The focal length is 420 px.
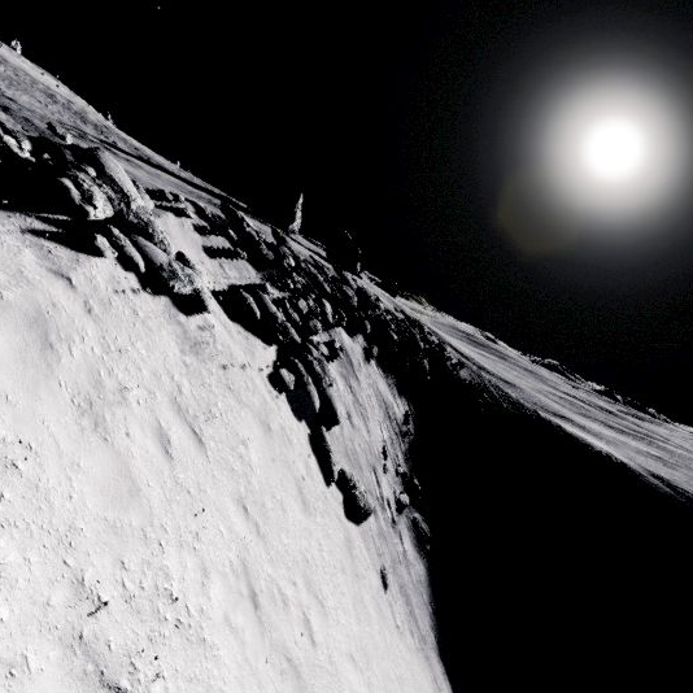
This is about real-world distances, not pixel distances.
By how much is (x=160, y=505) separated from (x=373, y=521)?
1107cm

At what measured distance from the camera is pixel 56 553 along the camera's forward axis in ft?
14.5

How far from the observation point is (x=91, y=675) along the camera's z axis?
4169 millimetres

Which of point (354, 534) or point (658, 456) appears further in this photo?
point (658, 456)

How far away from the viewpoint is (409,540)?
18.6m

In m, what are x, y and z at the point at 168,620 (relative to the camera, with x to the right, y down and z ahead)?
(-2.26, 3.49, 5.35)

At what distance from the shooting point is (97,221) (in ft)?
29.4

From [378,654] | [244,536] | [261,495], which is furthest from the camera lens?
[378,654]

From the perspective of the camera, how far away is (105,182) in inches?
365

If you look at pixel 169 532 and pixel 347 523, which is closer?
pixel 169 532

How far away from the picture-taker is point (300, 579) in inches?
370

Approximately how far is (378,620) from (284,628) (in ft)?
20.1

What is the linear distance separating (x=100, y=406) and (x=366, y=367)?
1713cm

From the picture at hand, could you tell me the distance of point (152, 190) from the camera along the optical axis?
14.3m

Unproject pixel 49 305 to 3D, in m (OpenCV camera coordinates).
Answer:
(-4.13, -0.56, 6.03)

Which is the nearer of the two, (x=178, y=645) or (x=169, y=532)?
(x=178, y=645)

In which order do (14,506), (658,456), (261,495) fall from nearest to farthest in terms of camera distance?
(14,506) < (261,495) < (658,456)

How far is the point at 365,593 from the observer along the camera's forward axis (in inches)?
498

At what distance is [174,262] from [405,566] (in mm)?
14607

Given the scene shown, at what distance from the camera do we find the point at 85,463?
5310 mm

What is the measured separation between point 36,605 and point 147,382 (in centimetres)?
386

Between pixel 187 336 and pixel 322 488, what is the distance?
632 cm

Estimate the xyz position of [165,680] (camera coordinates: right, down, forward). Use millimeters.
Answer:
(-2102, 3899, 4902)
